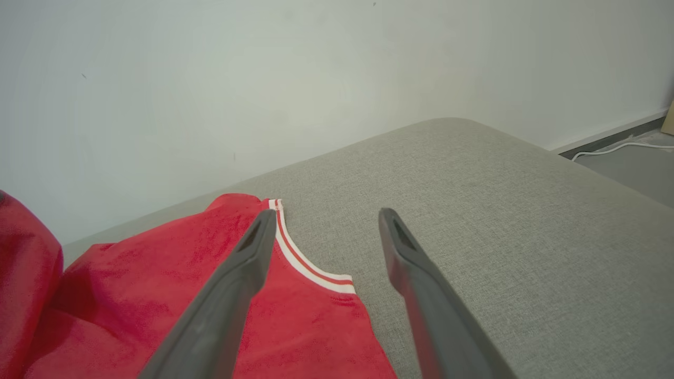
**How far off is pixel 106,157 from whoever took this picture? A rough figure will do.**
0.51 meters.

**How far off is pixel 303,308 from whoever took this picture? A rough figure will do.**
0.19 meters.

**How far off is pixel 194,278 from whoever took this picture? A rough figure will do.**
0.22 meters.

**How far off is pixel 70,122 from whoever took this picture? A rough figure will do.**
0.47 meters.

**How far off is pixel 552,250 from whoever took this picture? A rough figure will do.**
0.18 meters.

